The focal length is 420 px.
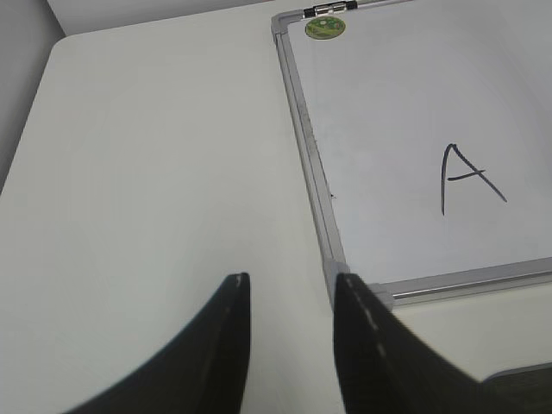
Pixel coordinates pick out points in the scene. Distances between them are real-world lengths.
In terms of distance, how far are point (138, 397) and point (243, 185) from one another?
1.222ft

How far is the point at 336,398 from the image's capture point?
0.303 meters

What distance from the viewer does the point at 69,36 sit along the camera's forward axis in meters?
0.665

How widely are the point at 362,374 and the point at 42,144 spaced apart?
52.7 centimetres

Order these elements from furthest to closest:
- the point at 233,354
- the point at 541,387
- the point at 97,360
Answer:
the point at 97,360 > the point at 541,387 > the point at 233,354

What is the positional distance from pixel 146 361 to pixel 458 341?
239 mm

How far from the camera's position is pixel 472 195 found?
1.280 ft

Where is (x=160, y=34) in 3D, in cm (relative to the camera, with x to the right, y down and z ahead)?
(-17.2, -23.6, 63.8)

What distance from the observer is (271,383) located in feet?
1.033

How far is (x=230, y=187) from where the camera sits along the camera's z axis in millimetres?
436

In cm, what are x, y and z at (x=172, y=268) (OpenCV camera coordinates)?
(-9.4, 6.8, 38.5)

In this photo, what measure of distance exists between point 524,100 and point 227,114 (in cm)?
32.8

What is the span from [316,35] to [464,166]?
28.1 cm

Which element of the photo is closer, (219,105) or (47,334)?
(47,334)

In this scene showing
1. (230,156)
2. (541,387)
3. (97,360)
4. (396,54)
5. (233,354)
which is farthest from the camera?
(396,54)

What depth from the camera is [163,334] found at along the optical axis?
0.348 m

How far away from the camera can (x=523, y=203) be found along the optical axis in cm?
37.9

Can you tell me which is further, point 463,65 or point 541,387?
point 463,65

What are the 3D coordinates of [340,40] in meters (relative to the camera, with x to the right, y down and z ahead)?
(0.085, -0.203, 0.567)

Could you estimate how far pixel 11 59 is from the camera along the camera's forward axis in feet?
1.878

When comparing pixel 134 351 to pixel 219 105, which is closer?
pixel 134 351

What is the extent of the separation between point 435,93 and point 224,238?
28.7cm

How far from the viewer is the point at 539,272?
1.107 ft
